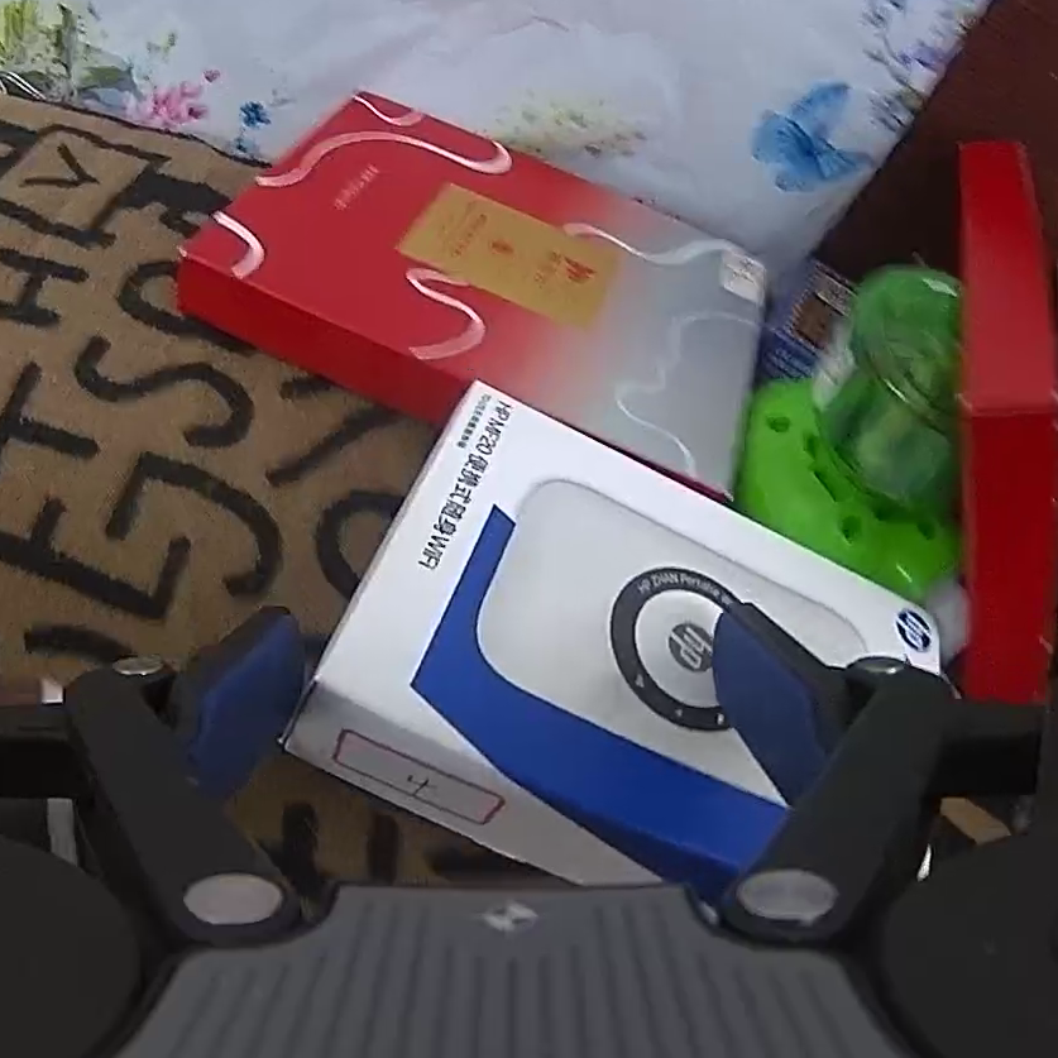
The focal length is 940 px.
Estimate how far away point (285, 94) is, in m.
0.28
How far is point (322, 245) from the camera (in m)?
0.22
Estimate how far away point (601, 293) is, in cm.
23.6
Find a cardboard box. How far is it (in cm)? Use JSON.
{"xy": [406, 257], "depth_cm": 22.5}
